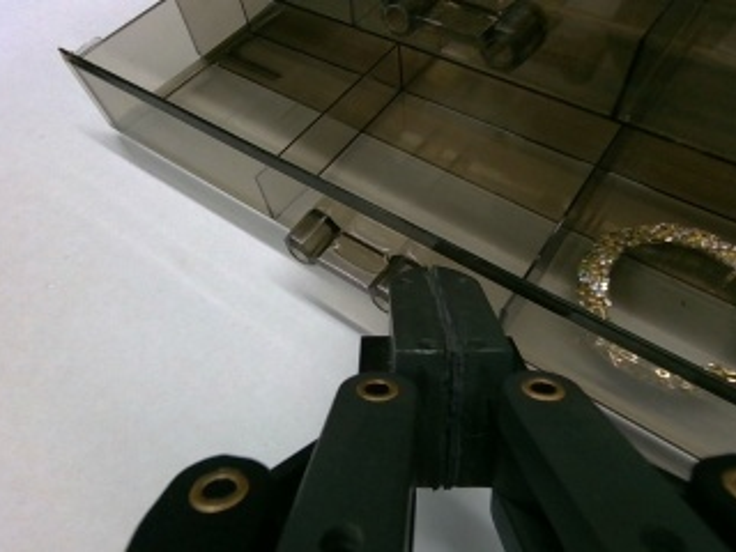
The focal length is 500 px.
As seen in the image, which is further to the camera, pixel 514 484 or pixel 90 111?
pixel 90 111

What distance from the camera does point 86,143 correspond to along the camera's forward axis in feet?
0.585

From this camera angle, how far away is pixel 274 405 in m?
0.118

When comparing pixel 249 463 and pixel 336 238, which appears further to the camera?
pixel 336 238

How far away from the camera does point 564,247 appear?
13.2 centimetres

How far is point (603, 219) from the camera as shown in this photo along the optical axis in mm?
135

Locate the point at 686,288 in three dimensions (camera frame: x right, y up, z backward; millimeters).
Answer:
(80, -3, -121)

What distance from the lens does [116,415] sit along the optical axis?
0.122 meters

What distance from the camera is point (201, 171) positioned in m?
0.161

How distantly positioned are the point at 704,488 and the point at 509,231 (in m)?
0.091

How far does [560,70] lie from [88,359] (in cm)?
13.3

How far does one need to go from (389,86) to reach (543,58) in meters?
0.078

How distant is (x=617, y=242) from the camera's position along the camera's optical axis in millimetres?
128

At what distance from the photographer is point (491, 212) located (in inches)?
5.54

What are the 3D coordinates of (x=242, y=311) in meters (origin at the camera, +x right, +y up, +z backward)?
(-0.033, -0.009, -0.133)

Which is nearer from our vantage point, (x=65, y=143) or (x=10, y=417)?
(x=10, y=417)

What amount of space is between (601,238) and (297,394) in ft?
0.289

